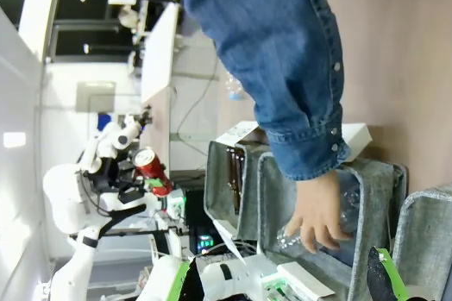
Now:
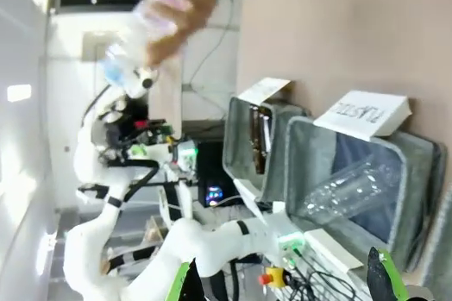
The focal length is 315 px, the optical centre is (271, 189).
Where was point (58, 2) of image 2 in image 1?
[53, 50]
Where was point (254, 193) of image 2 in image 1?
[231, 232]
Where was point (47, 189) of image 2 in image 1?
[42, 237]
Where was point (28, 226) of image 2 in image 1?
[22, 272]
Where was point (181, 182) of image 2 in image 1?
[171, 230]
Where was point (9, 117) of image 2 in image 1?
[4, 163]
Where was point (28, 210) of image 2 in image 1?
[21, 256]
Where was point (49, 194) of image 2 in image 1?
[44, 242]
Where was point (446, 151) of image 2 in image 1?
[408, 173]
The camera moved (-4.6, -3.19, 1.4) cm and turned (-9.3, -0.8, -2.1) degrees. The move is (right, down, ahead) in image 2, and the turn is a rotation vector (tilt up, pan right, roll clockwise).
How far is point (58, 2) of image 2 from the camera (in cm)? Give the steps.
In image 1: (53, 50)
Lens distortion: too large to triangulate
Depth by eye ≈ 374.8 cm
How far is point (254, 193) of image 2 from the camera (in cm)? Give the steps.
In image 1: (231, 232)
Lens distortion: small
Corrected for the turn = (231, 232) rotated by (9.3, 0.8, 2.1) degrees = (235, 179)
Shift in x = 235 - 254 = -19 px
Pixels from centre = 235 - 271 = -36 px
Depth = (focal length · move right - pixels from centre · move ahead) / shift = (315 · (-4.6) - (-36) · 1.4) / (-19) = (-1449 - (-50.4)) / (-19) = -1398.6 / (-19) = 73.6 cm
